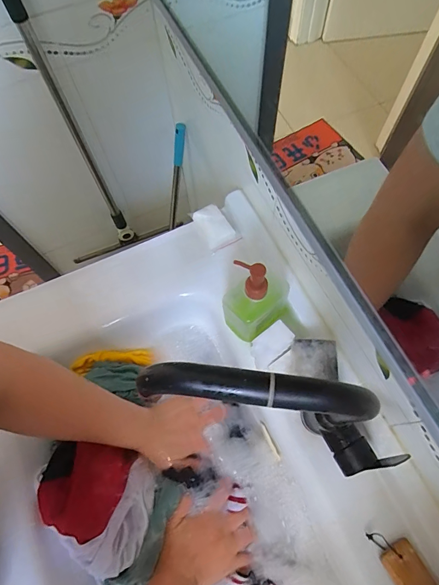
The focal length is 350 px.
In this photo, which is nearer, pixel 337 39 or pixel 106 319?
pixel 106 319

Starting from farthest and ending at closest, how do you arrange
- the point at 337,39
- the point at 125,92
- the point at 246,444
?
the point at 337,39
the point at 125,92
the point at 246,444

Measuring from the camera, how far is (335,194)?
24.18 inches

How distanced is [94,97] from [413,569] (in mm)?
953

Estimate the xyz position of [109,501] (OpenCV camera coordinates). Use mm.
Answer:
(-137, 260, 430)

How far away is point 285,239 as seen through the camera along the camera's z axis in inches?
20.12

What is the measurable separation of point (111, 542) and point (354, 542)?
0.971ft

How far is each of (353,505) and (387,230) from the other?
13.12 inches

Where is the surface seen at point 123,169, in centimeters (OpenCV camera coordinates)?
(-27.3, -35.1, 101.4)

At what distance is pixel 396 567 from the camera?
0.379m

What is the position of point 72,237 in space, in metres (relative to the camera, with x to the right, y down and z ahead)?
(-0.421, -0.158, 1.013)

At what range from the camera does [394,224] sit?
0.407 metres

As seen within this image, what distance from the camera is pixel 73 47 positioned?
62.3 cm

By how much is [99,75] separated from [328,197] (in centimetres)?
51.6

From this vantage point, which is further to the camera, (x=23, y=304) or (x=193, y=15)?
(x=193, y=15)

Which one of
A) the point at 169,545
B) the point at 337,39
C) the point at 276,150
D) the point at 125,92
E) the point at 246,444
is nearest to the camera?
the point at 169,545

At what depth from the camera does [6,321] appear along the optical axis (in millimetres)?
517

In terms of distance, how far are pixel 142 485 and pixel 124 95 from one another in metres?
0.785

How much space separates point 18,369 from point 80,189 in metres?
0.660

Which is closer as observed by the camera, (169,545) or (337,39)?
(169,545)

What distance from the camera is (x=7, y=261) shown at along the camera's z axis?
151.0 centimetres

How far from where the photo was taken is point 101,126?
867mm

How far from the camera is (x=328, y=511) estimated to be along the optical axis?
0.433m
